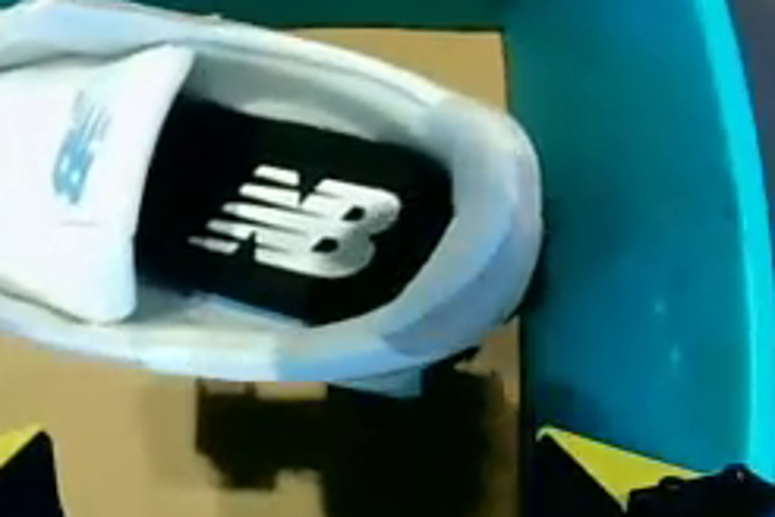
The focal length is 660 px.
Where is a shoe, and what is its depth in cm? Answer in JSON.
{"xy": [171, 193], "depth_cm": 20.4}
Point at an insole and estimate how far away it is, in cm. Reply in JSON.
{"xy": [291, 219], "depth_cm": 19.9}
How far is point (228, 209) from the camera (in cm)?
20.2
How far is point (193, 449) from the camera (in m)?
0.228
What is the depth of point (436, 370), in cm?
23.3
